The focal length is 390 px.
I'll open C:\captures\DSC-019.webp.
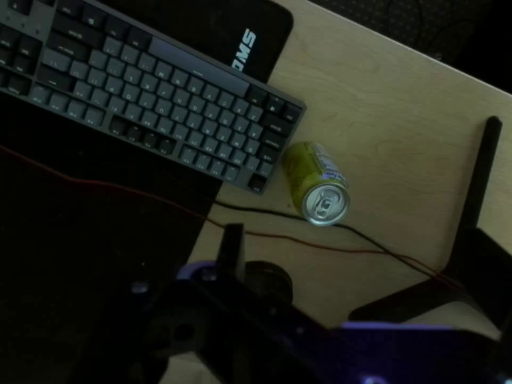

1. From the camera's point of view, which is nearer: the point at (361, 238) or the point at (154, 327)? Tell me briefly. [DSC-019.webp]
The point at (154, 327), I think.
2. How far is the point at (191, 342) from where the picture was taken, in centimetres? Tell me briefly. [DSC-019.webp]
Close to 11.7 cm.
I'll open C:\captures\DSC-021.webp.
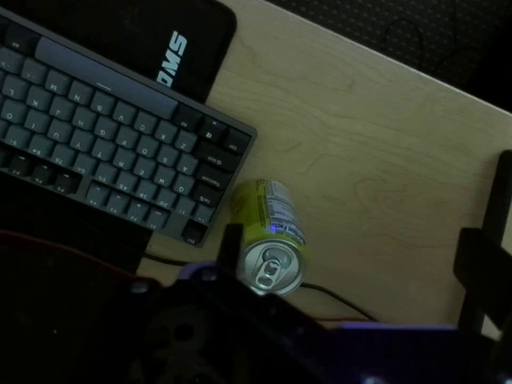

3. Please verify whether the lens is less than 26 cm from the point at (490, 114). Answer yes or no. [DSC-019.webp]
No.
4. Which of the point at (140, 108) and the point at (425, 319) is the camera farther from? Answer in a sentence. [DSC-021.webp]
The point at (425, 319) is the farther one.
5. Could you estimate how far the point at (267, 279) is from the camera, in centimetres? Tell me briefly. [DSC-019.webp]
Looks like 59.6 cm.
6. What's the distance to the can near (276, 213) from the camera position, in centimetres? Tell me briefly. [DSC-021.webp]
Close to 32.9 cm.
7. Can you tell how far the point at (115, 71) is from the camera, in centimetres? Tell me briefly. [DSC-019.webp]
About 45.0 cm from the camera.
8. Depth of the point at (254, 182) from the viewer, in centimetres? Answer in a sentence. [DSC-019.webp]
It's about 51.7 cm away.
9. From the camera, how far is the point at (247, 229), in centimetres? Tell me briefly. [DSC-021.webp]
31.7 cm, roughly.
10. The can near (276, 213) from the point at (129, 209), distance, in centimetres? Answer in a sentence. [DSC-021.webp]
I get 14.7 cm.
